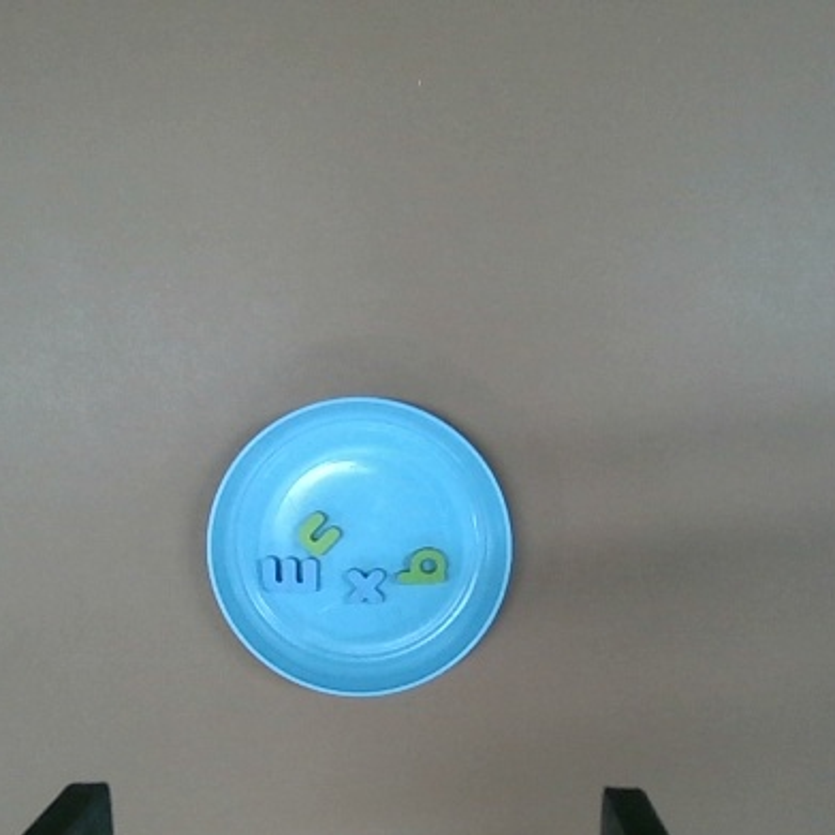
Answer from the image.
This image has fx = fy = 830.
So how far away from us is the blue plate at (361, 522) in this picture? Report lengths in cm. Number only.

56.1

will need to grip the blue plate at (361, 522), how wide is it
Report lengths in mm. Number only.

199

